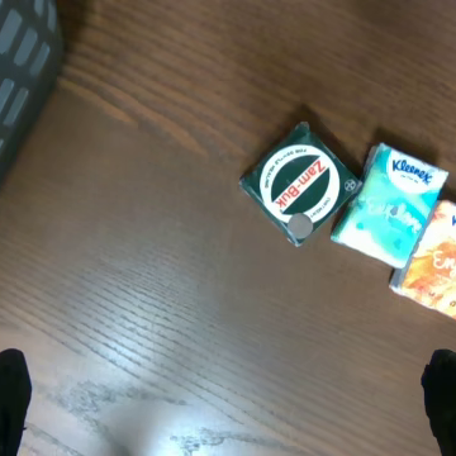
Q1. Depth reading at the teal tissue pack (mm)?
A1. approximately 280 mm

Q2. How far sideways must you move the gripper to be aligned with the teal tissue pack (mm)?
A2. right by 111 mm

